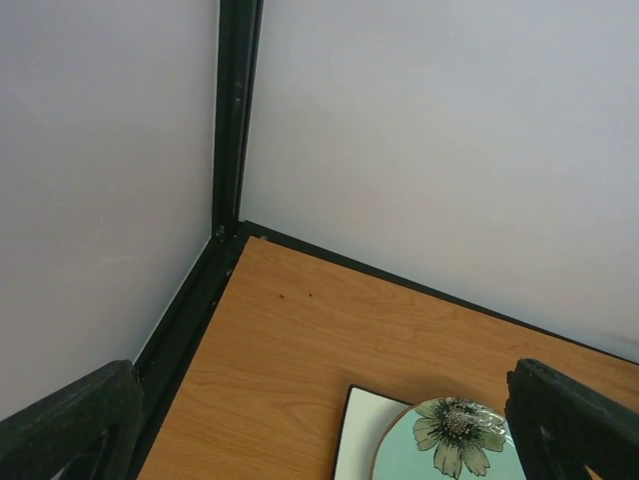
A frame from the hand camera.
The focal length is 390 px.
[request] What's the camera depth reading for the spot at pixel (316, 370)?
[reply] 43.0 centimetres
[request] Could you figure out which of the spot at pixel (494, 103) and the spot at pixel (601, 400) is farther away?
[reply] The spot at pixel (494, 103)
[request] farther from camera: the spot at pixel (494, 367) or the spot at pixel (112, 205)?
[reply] The spot at pixel (494, 367)
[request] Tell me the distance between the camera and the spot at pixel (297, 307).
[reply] 47.5 centimetres
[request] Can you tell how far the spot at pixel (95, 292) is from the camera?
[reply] 29.7 centimetres
